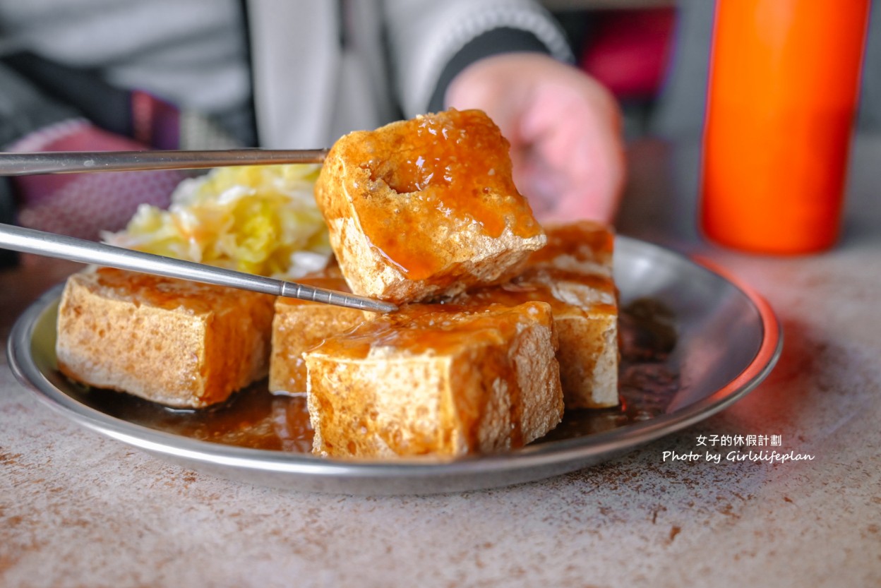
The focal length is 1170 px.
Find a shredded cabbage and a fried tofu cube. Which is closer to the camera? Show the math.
Shredded cabbage: pixel (238, 222), depth ~ 37.2 cm
Fried tofu cube: pixel (435, 383), depth ~ 26.6 cm
Comparison: 26.6 < 37.2
Closer to the camera: fried tofu cube
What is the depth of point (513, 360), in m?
0.280
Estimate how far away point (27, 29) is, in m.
0.519
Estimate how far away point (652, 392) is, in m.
0.328
